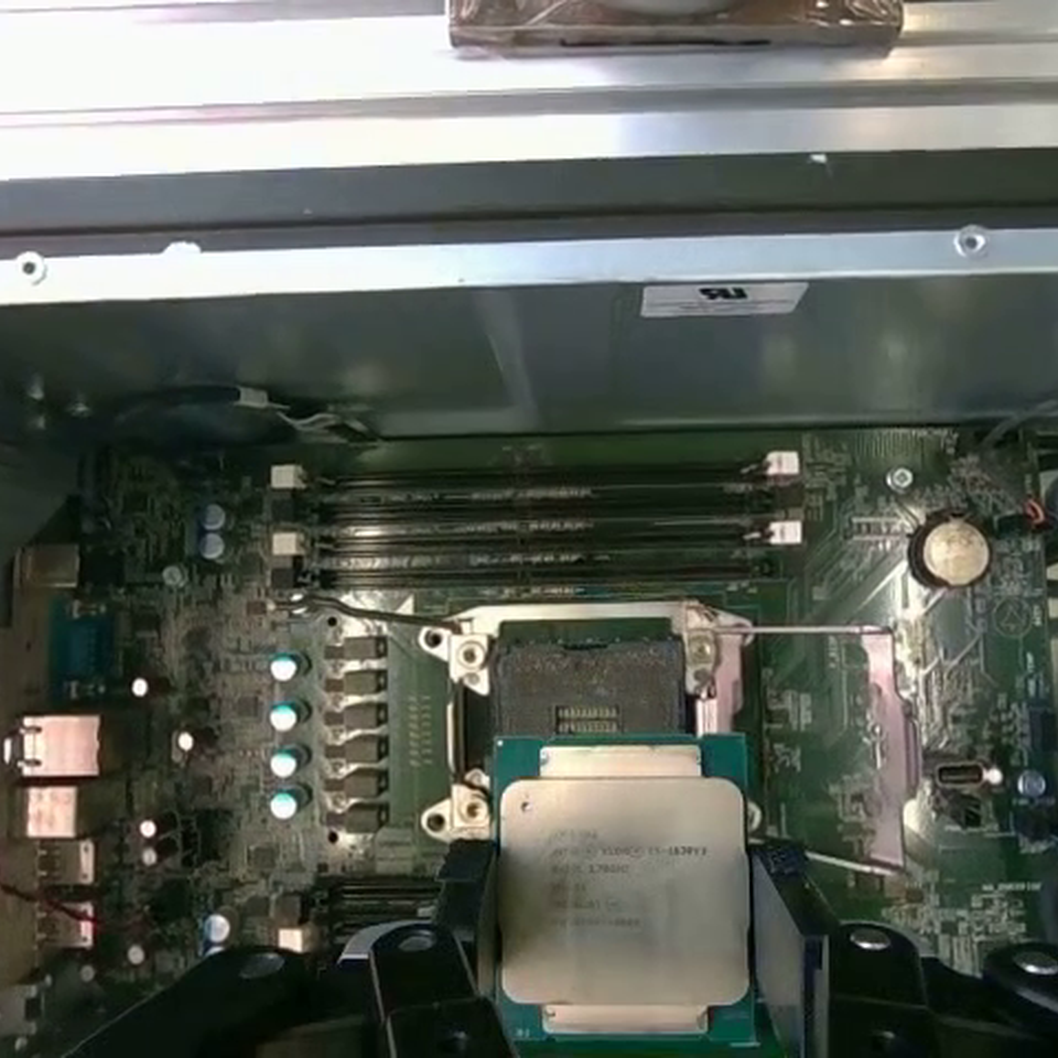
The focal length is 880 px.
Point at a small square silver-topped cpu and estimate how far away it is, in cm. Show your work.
Position in the image: (624, 871)
Edges: (623, 779), (623, 1006)
Size in the image = 1006 − 779 = 227 px
True size ≈ 3.8 cm
Distance from the camera = focal length × true size / size in the image = 880 × 3.8 / 227 = 14.7 cm
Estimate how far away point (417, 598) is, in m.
0.273
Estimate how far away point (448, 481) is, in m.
0.275
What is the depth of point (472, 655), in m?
0.267
